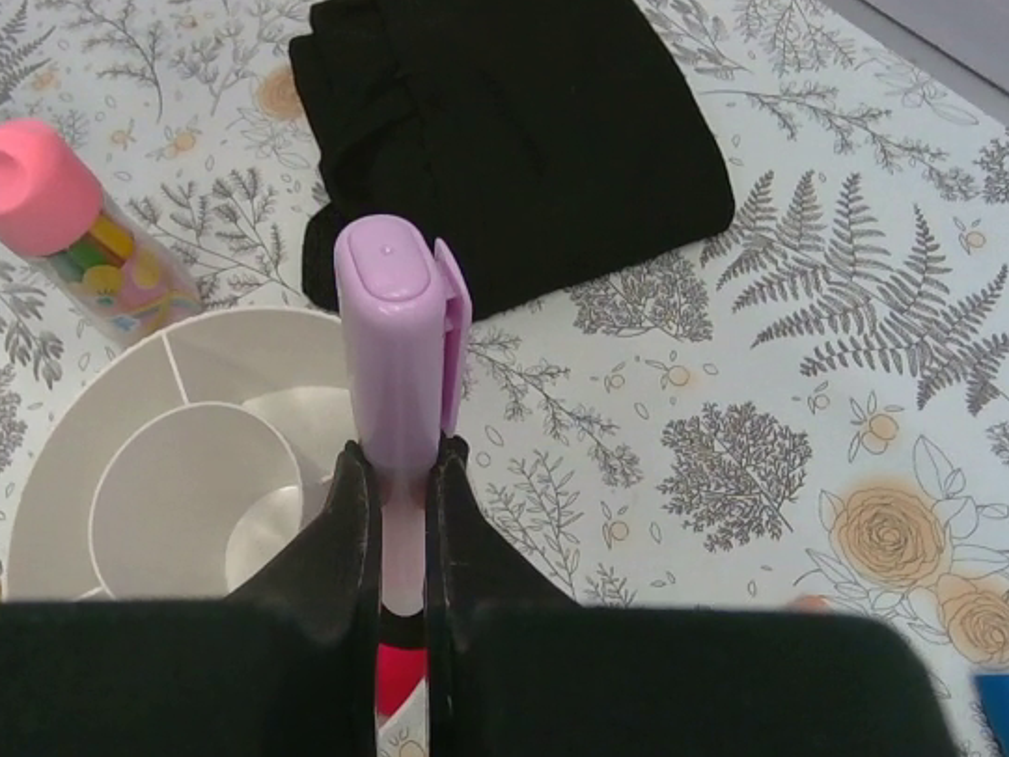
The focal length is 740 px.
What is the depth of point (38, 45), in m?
0.458
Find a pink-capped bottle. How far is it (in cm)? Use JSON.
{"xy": [15, 176], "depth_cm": 24.5}
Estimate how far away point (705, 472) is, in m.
0.296
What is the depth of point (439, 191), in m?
0.343
